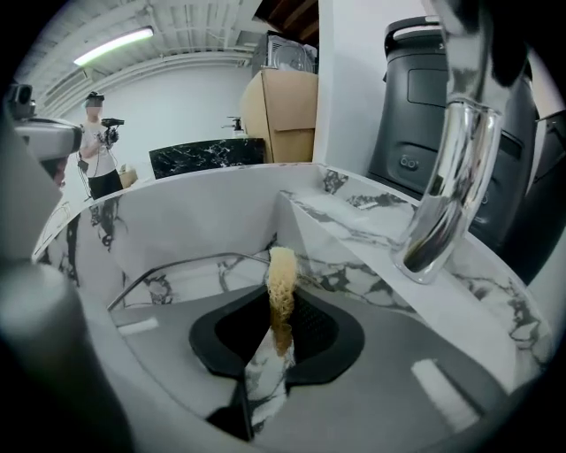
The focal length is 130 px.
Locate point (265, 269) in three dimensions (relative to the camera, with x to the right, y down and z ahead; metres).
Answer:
(-0.031, 0.089, 0.244)

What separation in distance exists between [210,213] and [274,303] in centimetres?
16.0

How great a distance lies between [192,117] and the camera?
1.70m

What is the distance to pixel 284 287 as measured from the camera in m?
0.09

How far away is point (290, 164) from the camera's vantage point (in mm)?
219

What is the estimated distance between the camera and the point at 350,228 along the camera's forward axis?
137 millimetres

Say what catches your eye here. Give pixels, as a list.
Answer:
- chrome faucet [446, 176]
- person [96, 146]

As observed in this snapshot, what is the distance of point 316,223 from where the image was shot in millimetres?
150

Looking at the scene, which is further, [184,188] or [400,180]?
[400,180]

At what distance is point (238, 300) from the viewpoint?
75 mm

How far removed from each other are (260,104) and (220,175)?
1.755ft

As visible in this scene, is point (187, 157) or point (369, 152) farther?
point (369, 152)

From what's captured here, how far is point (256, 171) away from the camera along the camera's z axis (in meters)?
0.19

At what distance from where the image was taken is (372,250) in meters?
0.11

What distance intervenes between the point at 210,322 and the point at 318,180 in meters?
0.25

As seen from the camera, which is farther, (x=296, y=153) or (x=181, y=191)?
(x=296, y=153)

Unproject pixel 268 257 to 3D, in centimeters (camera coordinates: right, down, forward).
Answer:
(-2.8, 7.3, 26.8)
